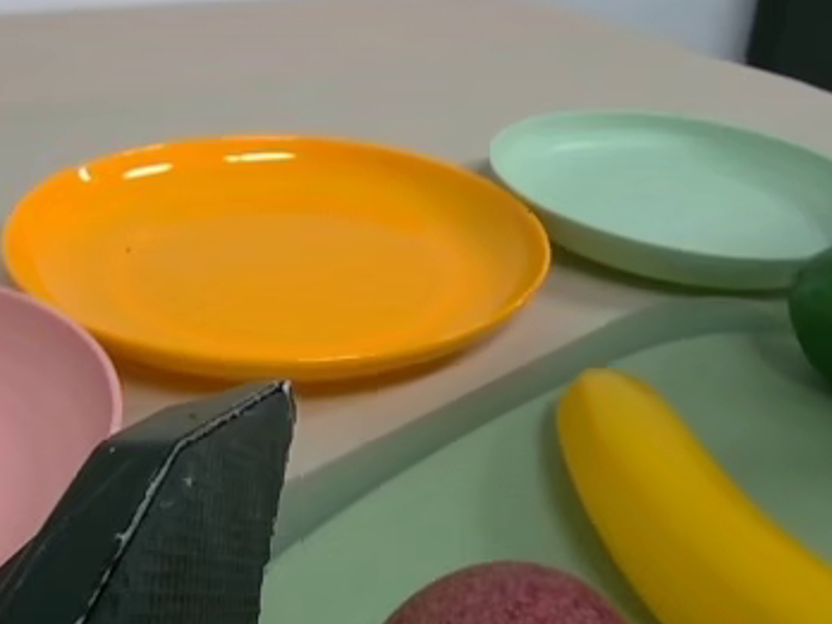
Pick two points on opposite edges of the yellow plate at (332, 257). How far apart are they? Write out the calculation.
Physical span: about 18.5 cm
Endpoints: (5, 257), (548, 257)
Apparent span = 548 - 5 = 543 px
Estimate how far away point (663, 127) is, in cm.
53.8
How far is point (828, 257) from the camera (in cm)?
31.7
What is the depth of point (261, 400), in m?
0.094
